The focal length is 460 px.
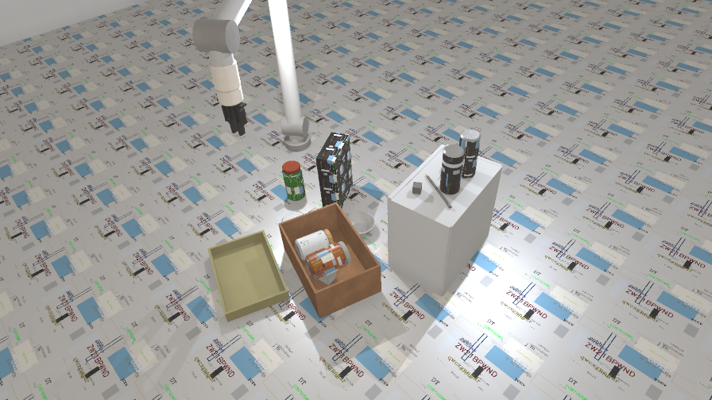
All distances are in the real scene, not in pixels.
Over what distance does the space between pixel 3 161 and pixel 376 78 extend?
170.2 centimetres

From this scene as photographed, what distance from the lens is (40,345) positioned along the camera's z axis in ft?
4.293

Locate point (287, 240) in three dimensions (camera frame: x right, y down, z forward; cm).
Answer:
(-20.6, 12.3, 139.0)

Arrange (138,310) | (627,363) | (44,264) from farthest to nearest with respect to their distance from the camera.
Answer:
(44,264) > (138,310) > (627,363)

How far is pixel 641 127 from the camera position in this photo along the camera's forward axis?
1.913m

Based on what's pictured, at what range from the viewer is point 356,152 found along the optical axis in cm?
188.9

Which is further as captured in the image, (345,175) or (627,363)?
(345,175)

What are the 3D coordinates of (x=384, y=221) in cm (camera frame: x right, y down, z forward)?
(9.7, 7.2, 159.6)

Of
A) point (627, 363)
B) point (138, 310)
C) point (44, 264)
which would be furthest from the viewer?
point (44, 264)

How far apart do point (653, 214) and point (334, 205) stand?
1.067 m

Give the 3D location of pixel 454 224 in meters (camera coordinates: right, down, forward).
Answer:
(0.250, 0.061, 1.171)

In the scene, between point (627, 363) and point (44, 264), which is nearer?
point (627, 363)

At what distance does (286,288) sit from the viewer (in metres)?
1.362

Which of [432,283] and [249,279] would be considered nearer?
[432,283]

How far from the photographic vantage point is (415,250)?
1303 millimetres

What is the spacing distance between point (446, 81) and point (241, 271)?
139.9 cm

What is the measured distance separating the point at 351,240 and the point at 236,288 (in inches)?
15.04

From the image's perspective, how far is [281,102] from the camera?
7.245ft

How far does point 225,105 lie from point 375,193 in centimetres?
64.2

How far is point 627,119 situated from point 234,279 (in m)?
1.712

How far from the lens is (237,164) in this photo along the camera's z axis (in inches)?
73.73

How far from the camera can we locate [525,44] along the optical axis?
2.518m

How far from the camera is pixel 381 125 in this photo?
79.77 inches
